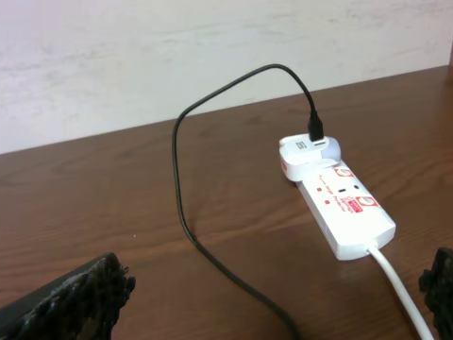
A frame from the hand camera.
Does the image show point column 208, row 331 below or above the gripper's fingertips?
below
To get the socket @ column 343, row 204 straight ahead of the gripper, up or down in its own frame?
down
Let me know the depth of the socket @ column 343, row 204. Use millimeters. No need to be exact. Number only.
307
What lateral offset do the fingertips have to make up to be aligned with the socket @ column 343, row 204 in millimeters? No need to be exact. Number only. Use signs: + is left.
-72
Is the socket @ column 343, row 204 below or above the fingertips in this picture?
above
